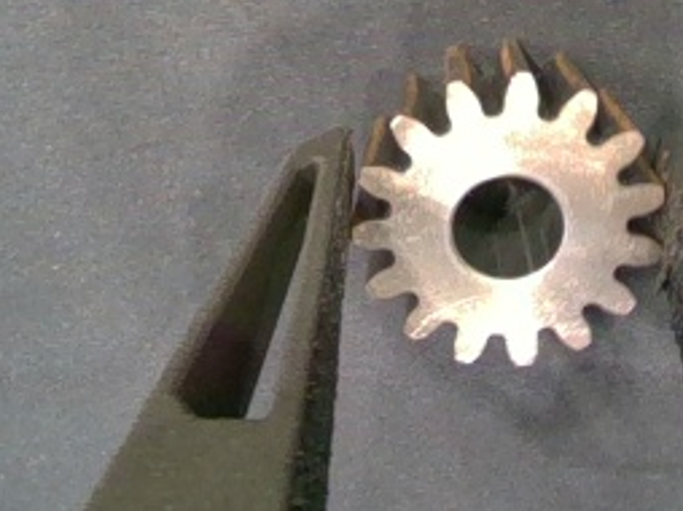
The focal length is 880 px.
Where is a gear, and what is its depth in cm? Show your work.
Pixel: (520, 149)
Endpoints: (502, 334), (515, 70)
Size in pixels = √((515 − 502)² + (334 − 70)²) = 264 px
Actual size ≈ 3.7 cm
Distance from the camera = focal length × actual size ÷ size in pixels = 880 × 3.7 ÷ 264 = 12.3 cm
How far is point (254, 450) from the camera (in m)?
0.073
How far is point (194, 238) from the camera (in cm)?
14.6
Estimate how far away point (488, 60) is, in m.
0.134
